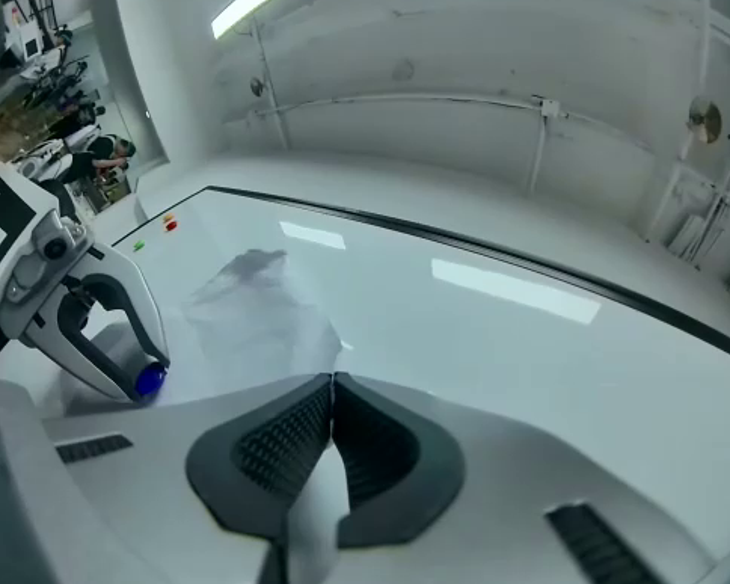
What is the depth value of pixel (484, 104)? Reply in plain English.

The camera sees pixel (484, 104) at a depth of 92.6 centimetres.

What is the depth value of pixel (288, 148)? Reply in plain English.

The camera sees pixel (288, 148) at a depth of 201.9 centimetres.

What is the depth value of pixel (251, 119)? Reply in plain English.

The camera sees pixel (251, 119) at a depth of 199.6 centimetres.

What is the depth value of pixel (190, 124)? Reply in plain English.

The camera sees pixel (190, 124) at a depth of 210.3 centimetres.

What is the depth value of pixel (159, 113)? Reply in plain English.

The camera sees pixel (159, 113) at a depth of 174.0 centimetres.

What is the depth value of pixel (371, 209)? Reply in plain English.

The camera sees pixel (371, 209) at a depth of 107.8 centimetres.

